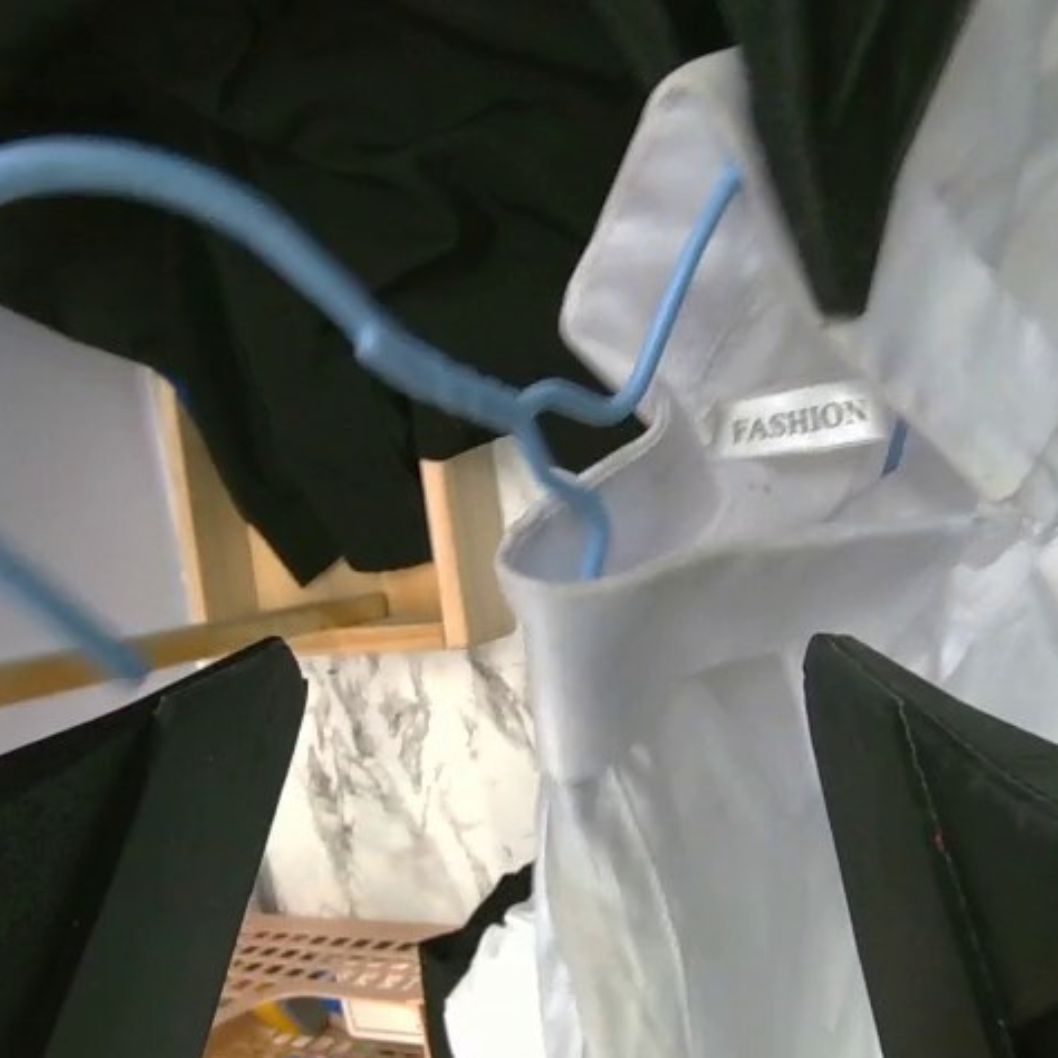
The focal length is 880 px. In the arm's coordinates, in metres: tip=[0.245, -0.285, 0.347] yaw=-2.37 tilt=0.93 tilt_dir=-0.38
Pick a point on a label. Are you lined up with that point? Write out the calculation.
Label: at (820, 418)
Where the gripper would land if lowered vertically: (890, 552)
Error right in the picture ≈ 0.031 m (measured in the arm's xy plane; from this camera angle, the point appears left of the landing spot)
Error up in the picture ≈ 0.043 m
Picture right, in the arm's axes = (cos(yaw), sin(yaw)) = (cos(-2.37), sin(-2.37)) = (-0.717, -0.697)
Picture up, in the arm's axes = (-sin(yaw), cos(yaw)) = (0.697, -0.717)
Move = error right × picture right + error up × picture up = 0.031 × (-0.717, -0.697) + 0.043 × (0.697, -0.717) = (0.008, -0.052) m
New position = tip + move = (0.245, -0.285) + (0.008, -0.052) = (0.253, -0.337) m
Distance to move = √(0.008² + (-0.052)²) = 0.053 m
Lined up (within 0.02 m)? 0.053 ≥ 0.02, so no
